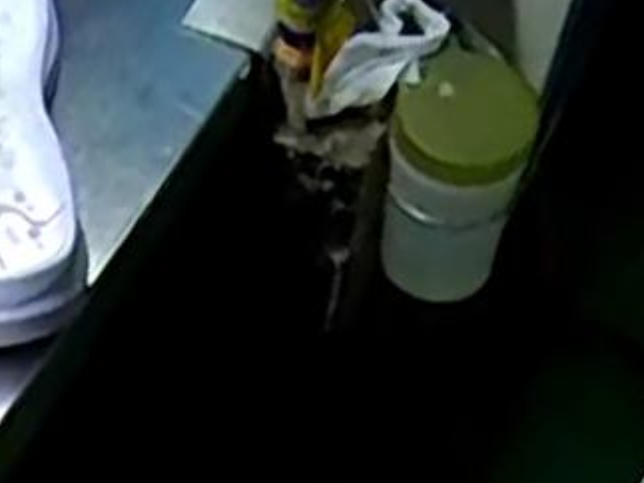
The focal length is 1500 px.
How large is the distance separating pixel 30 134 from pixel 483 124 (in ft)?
0.856

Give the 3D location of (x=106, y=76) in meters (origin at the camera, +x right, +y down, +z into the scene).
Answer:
(-0.108, -0.083, 0.749)

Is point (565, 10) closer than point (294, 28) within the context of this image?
No

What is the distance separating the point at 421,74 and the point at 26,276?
0.954 ft

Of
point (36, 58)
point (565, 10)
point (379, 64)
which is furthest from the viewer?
point (565, 10)

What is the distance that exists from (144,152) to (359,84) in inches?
5.82

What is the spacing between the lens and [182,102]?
75.1 cm

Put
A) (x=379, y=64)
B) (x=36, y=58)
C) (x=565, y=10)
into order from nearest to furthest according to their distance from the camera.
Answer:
(x=36, y=58), (x=379, y=64), (x=565, y=10)

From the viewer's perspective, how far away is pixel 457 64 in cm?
82.0

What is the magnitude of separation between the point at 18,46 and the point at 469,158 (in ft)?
0.829

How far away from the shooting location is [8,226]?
2.145ft

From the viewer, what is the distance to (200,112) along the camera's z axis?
2.438 ft

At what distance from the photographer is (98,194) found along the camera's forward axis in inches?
27.91

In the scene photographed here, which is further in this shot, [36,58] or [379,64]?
[379,64]

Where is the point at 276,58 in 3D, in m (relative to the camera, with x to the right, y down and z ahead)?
(-0.024, -0.094, 0.772)

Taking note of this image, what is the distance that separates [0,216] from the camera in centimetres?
65.8

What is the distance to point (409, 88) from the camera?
32.23 inches

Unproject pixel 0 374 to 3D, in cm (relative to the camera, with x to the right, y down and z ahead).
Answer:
(-13.8, 5.7, 63.7)

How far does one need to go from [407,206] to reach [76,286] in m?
0.247

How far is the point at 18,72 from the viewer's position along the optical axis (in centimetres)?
70.9

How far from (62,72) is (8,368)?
0.173 metres

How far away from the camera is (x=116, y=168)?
0.717 m
